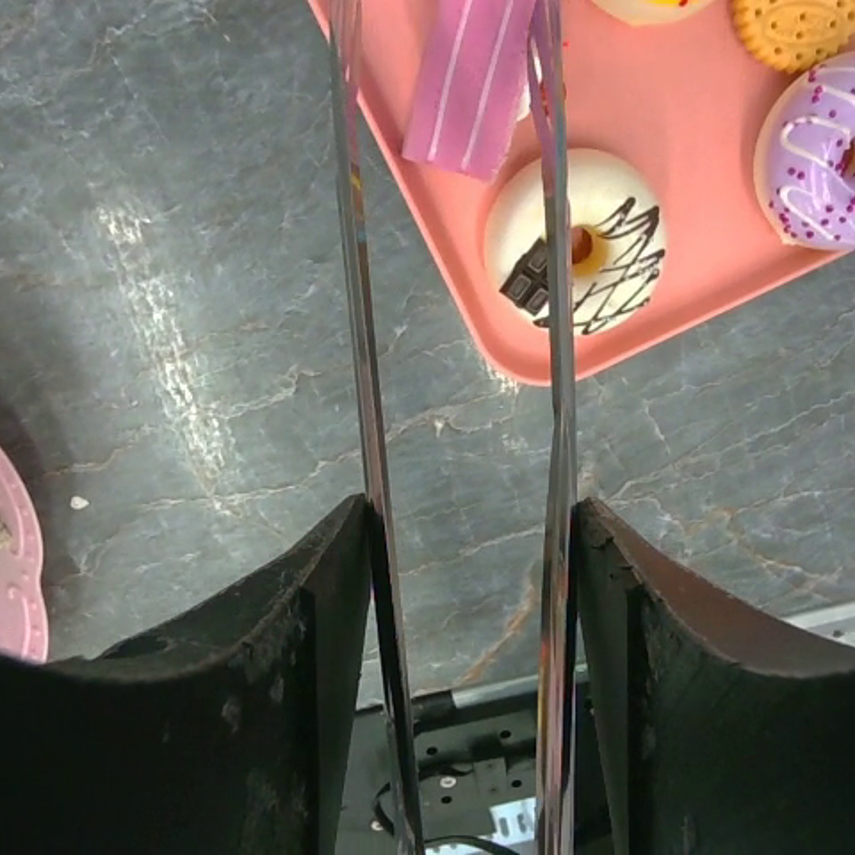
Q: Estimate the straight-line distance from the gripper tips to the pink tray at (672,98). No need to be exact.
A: 0.19 meters.
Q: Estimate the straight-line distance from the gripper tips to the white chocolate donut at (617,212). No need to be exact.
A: 0.14 meters.
